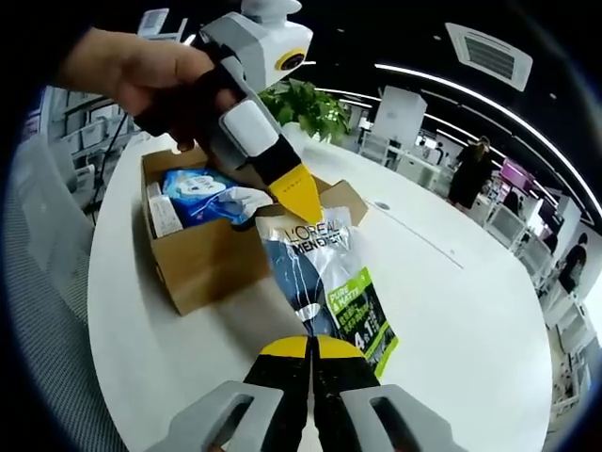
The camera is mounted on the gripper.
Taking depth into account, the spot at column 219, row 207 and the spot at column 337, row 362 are 0.21 meters apart.
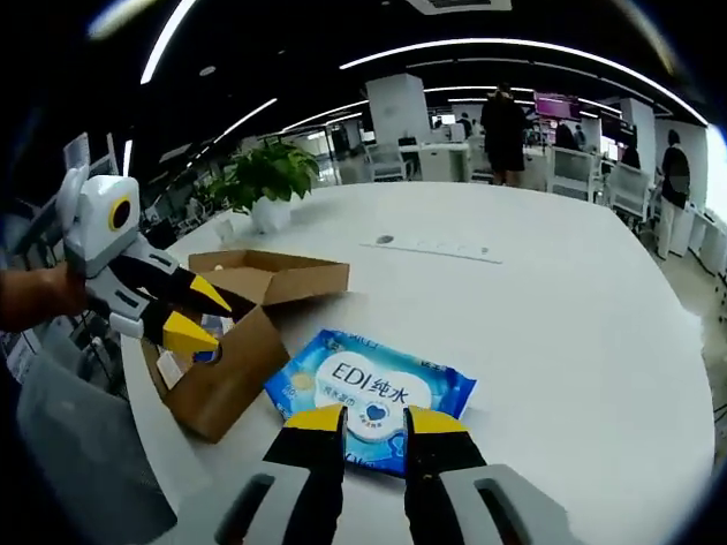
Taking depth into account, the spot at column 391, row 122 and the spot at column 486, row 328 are 5.78 meters apart.
